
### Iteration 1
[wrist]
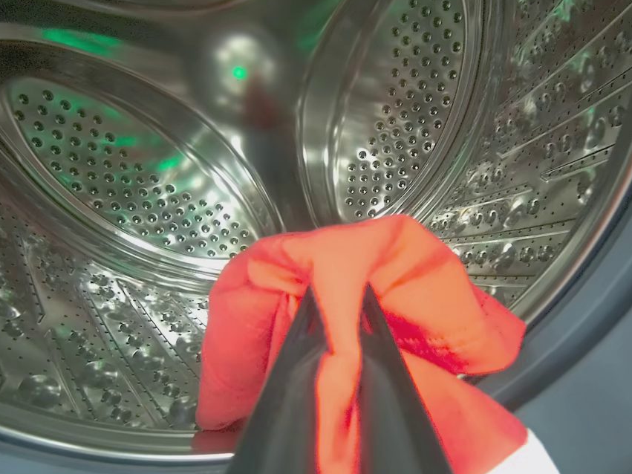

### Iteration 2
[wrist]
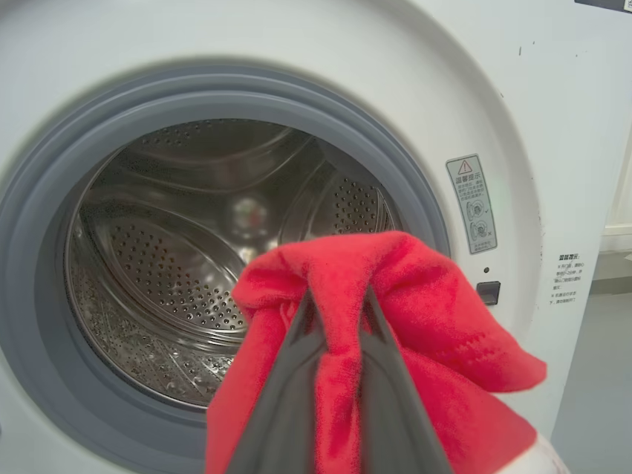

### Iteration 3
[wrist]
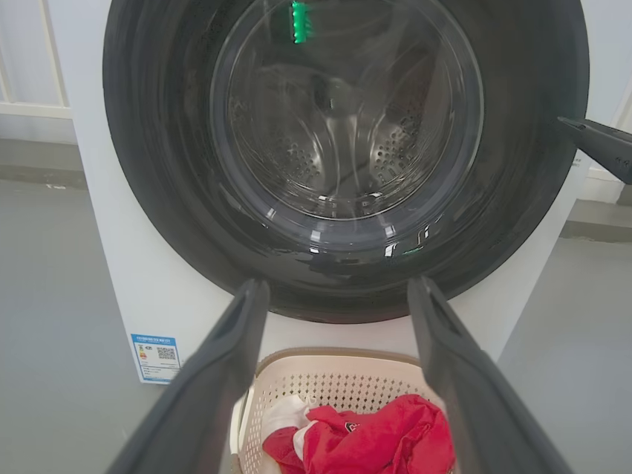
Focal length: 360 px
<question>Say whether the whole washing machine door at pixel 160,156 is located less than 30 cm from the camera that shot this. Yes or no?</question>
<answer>no</answer>
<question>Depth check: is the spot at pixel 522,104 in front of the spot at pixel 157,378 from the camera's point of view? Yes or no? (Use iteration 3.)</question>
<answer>yes</answer>
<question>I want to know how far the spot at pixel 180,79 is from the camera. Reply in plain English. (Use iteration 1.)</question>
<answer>The depth at the spot at pixel 180,79 is 34.4 cm.</answer>
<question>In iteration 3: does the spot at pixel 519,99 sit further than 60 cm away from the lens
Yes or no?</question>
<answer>no</answer>
